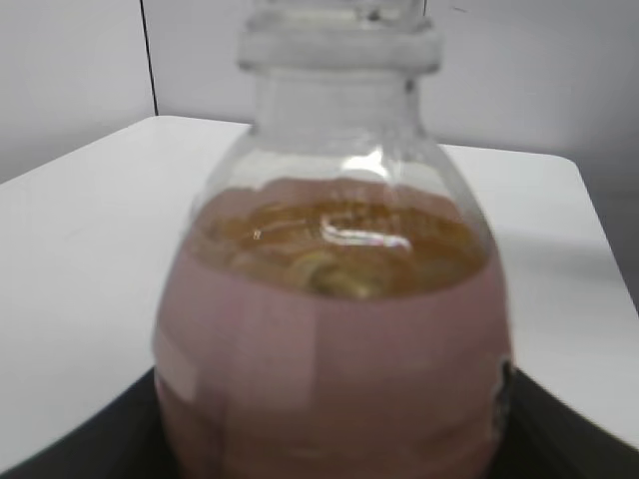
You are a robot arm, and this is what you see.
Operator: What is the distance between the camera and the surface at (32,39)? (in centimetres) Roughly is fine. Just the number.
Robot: 54
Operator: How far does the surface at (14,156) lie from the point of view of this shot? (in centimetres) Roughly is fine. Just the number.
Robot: 55
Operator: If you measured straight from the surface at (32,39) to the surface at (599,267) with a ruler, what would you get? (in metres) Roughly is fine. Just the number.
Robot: 0.60
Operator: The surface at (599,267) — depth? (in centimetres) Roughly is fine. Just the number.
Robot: 37
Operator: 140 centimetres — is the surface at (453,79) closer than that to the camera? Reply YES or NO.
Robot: YES
